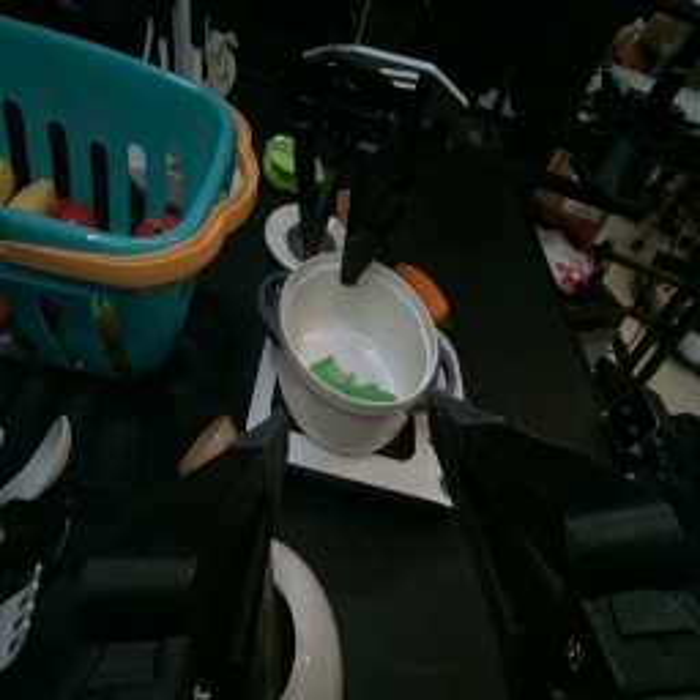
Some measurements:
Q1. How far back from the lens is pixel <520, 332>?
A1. 52.4 centimeters.

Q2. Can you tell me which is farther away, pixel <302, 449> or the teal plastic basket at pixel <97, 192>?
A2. The teal plastic basket at pixel <97, 192>.

